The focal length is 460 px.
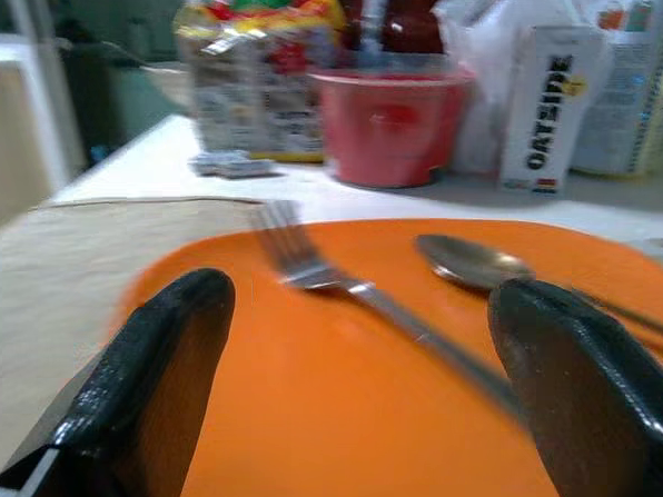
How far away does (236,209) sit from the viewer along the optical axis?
308 mm

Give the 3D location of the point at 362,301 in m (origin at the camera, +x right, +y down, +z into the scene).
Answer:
(0.013, 0.023, 0.195)

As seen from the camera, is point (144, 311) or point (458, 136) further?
point (458, 136)

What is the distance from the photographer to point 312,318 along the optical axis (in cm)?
18.8

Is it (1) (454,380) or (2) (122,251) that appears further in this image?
(2) (122,251)

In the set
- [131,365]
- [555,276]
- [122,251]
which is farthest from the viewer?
[122,251]

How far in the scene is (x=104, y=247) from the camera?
0.255 metres

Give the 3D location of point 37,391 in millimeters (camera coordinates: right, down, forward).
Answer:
(-101, 49, 153)

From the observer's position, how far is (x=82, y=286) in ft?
0.713

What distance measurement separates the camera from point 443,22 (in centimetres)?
34.8

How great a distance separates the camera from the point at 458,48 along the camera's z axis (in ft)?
1.092

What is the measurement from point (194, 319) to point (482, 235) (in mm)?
195

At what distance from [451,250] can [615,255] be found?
7.4cm

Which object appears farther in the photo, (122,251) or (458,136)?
(458,136)

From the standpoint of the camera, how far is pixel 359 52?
0.432 m

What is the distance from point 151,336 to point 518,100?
31.6 cm

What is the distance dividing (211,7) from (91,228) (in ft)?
0.840

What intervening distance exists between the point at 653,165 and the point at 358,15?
29.2 centimetres

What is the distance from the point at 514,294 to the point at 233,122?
1.231 feet

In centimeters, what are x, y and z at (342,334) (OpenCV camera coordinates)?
(0.4, 3.4, 17.8)

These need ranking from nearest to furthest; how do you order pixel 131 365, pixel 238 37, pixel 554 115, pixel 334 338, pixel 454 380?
pixel 131 365, pixel 454 380, pixel 334 338, pixel 554 115, pixel 238 37

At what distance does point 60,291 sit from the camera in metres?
0.213

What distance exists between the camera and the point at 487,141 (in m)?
0.344
